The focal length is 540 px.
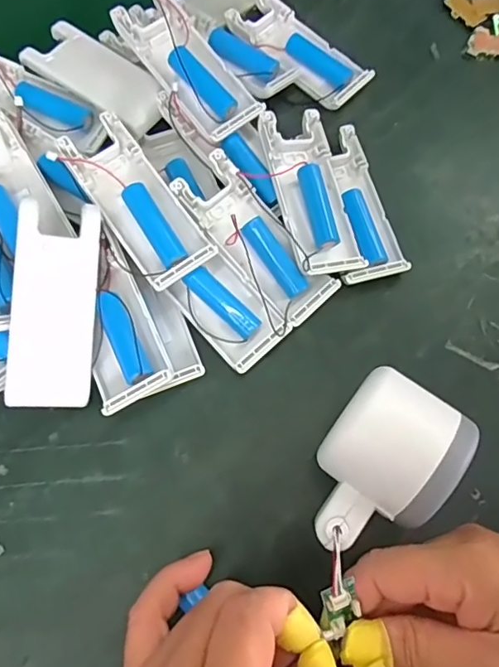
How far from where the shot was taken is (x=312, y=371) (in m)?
0.30

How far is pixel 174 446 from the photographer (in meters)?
0.28

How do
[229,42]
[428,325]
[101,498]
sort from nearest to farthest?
[101,498] < [428,325] < [229,42]

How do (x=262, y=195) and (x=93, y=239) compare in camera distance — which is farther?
(x=262, y=195)

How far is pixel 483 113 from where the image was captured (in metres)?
0.37

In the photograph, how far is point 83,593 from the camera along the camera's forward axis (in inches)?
10.31

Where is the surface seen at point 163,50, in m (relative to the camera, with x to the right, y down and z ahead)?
(-0.053, -0.174, 0.330)

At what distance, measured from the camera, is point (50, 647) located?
25.5cm

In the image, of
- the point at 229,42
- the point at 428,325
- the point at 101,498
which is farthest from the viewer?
the point at 229,42

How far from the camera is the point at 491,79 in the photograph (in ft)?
1.23

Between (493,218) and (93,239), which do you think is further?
(493,218)

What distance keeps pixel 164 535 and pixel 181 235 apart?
0.512 ft

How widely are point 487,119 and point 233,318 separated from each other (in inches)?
9.02

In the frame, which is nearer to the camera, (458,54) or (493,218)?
(493,218)

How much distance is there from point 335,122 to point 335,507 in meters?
0.25

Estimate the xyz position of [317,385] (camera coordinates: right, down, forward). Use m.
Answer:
(0.038, 0.029, 0.299)

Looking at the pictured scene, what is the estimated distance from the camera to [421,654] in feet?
0.70

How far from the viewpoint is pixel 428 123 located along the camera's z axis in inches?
14.19

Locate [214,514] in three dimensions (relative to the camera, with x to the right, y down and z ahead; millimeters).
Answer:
(-17, 91, 274)

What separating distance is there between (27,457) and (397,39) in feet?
1.20

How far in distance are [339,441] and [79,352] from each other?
0.447 ft

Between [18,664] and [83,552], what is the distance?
0.05m

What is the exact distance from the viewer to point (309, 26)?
37.5 cm
